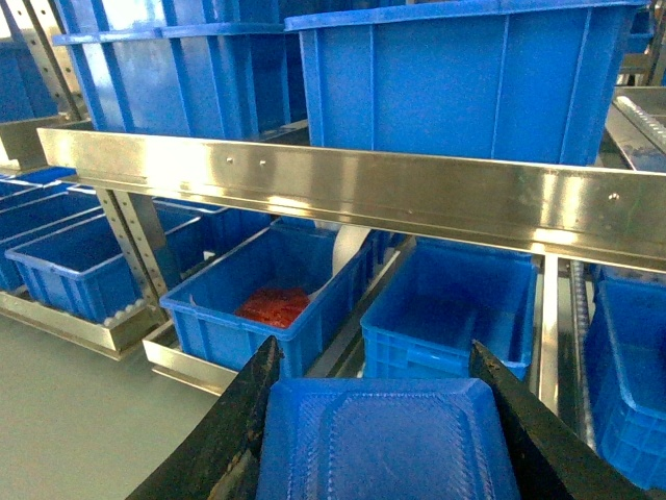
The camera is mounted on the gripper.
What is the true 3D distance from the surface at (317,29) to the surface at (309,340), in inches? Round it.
Best guess: 26 in.
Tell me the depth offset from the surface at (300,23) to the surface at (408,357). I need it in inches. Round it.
It's 14 in deeper.
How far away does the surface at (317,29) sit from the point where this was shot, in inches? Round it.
About 19 in.
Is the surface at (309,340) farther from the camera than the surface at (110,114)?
Yes.
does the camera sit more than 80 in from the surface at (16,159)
No.
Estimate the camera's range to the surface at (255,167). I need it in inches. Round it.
23 in.
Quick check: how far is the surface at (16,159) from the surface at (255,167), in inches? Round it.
Straight line: 25 in.
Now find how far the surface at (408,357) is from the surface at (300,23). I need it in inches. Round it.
My estimate is 24 in.
